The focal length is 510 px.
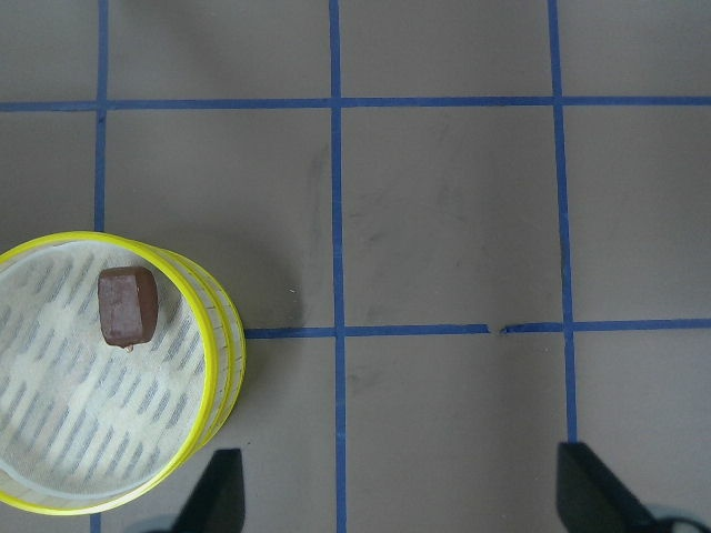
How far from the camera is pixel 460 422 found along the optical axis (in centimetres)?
52.1

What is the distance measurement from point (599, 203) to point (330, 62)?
31.7cm

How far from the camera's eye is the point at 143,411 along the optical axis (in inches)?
16.83

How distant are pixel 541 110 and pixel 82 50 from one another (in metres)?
0.481

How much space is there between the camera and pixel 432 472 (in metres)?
0.518

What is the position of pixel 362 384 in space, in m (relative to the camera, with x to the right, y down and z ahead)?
(0.001, 0.123, 0.520)

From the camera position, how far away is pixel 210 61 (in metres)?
0.532

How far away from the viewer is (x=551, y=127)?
1.769 feet

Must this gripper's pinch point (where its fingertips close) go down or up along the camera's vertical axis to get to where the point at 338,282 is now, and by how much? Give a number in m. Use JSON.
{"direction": "up", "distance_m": 0.040}

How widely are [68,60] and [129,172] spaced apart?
134 millimetres

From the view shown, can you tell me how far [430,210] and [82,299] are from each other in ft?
1.090

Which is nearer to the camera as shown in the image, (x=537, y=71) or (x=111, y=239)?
(x=111, y=239)

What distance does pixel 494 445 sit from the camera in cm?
52.1

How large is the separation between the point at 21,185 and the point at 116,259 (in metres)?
0.181

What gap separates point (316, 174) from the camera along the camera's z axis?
0.529m

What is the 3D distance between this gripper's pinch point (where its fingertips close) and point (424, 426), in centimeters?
37.9

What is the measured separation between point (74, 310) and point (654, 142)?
58.6 cm

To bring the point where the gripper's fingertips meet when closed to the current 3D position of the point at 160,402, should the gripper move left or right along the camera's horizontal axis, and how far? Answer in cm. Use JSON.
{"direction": "left", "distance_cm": 17.9}

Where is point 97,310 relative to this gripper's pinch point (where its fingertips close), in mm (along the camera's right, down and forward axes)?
(-233, -20, 271)

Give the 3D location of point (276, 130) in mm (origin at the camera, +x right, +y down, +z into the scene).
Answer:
(-89, -137, 530)

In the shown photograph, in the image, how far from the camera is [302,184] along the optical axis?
528 mm

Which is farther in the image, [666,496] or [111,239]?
[666,496]

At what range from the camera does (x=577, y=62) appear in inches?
21.40

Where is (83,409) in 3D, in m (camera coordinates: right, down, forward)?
(-0.232, 0.122, 0.426)

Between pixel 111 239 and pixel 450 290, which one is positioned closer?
pixel 111 239
